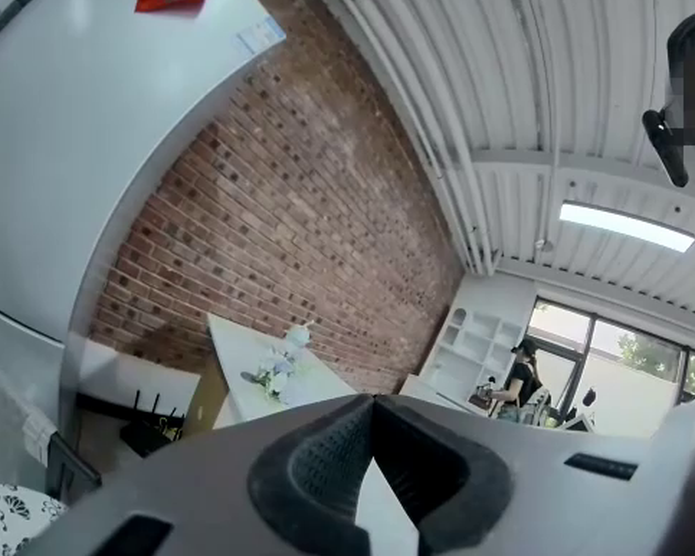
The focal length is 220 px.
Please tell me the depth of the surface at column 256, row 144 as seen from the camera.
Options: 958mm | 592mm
958mm
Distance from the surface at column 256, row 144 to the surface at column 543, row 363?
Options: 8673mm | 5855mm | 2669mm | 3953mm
3953mm
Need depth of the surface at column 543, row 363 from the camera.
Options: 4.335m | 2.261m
2.261m
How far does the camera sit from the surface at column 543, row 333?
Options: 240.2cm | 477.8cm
240.2cm
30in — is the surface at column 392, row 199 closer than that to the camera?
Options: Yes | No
No
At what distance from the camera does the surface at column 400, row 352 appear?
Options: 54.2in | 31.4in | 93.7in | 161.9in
93.7in
